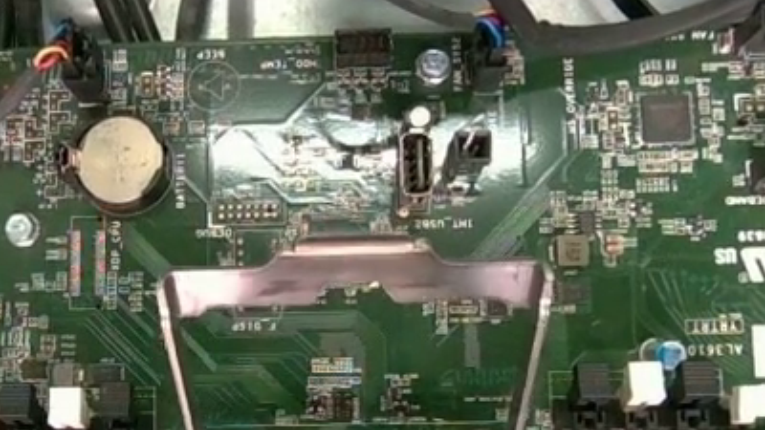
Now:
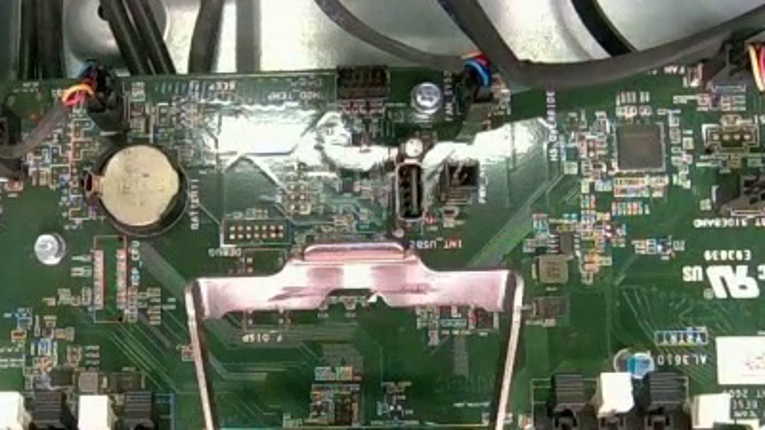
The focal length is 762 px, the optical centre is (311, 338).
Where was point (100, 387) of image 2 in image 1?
[76, 379]
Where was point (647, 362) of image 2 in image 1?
[678, 351]
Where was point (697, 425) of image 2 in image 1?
[736, 420]
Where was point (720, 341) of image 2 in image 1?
[756, 329]
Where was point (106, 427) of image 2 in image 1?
[79, 422]
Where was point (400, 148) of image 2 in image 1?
[405, 119]
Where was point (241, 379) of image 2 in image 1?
[231, 371]
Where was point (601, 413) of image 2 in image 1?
[629, 407]
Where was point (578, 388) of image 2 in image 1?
[603, 380]
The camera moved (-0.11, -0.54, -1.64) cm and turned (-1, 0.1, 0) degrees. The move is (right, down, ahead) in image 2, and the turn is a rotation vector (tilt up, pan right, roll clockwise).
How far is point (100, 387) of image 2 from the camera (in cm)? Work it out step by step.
Match in image 1: (76, 379)
Lens distortion: small
With the camera's turn undone = (76, 379) rotated by (1, -0.1, 0) degrees = (75, 366)
Shift in x = 75 - 100 = -25 px
Pixels from centre = 75 - 311 = -236 px
Depth = (focal length * move right - pixels from centre * move ahead) / shift = (762 * (-0.11) - (-236) * (-1.64)) / (-25) = (-83.82 - 387.04) / (-25) = -470.86 / (-25) = 18.8 cm
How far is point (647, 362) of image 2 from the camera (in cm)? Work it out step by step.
Match in image 1: (678, 351)
Lens distortion: small
With the camera's turn undone = (678, 351) rotated by (1, -0.1, 0) degrees = (676, 338)
Shift in x = 676 - 647 = 29 px
Pixels from centre = 676 - 311 = 365 px
Depth = (focal length * move right - pixels from centre * move ahead) / shift = (762 * (-0.11) - 365 * (-1.64)) / 29 = (-83.82 - (-598.6)) / 29 = 514.78 / 29 = 17.8 cm
